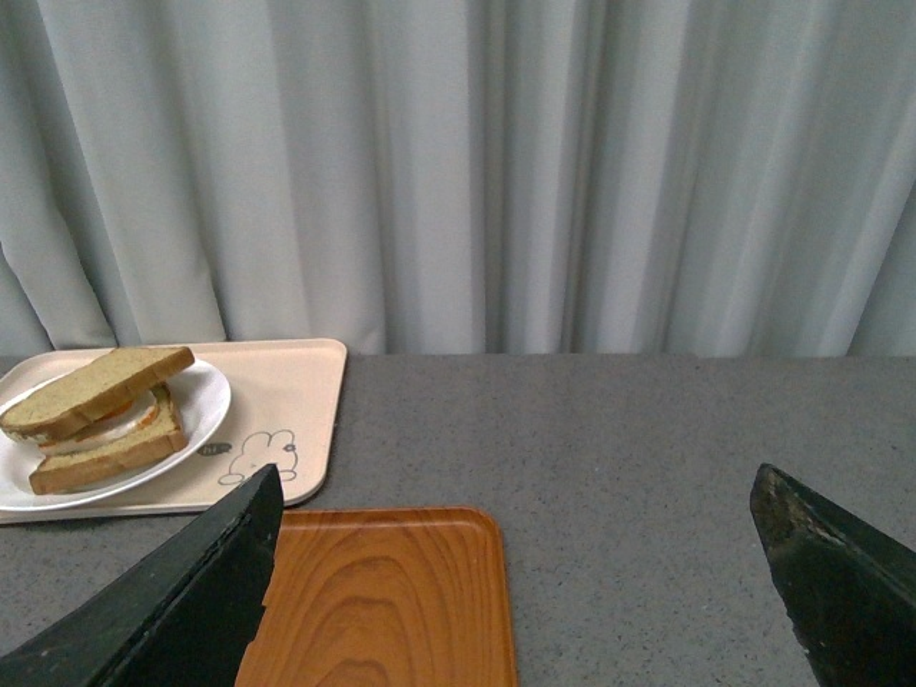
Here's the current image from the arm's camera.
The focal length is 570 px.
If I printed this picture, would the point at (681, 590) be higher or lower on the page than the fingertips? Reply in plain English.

In the picture, the point at (681, 590) appears lower than the fingertips.

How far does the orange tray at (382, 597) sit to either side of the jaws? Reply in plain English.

About 2.4 inches left.

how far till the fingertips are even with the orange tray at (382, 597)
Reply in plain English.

7.1 inches more.

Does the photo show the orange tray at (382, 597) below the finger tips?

Yes.

